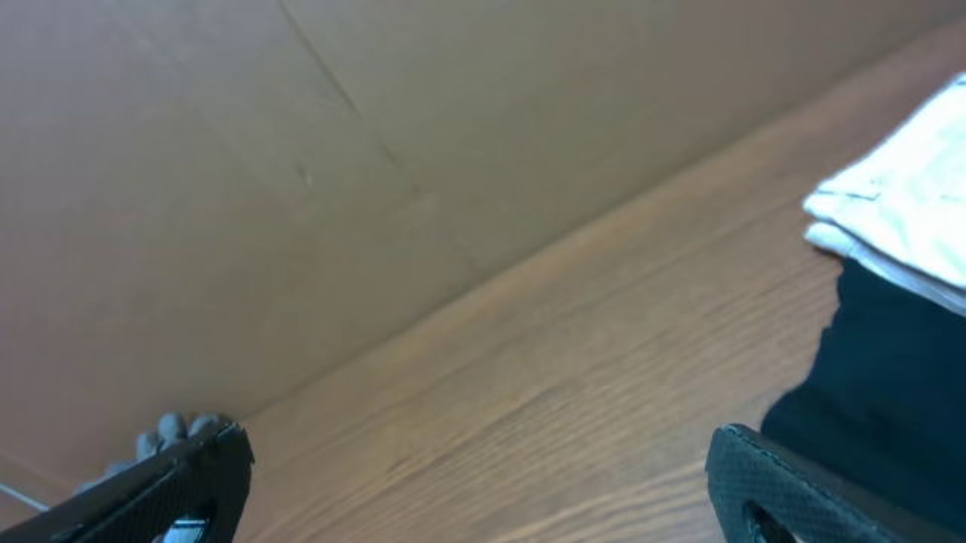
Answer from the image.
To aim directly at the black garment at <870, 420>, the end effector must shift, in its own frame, down.
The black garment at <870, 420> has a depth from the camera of 0.257m.
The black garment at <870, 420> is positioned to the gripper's right.
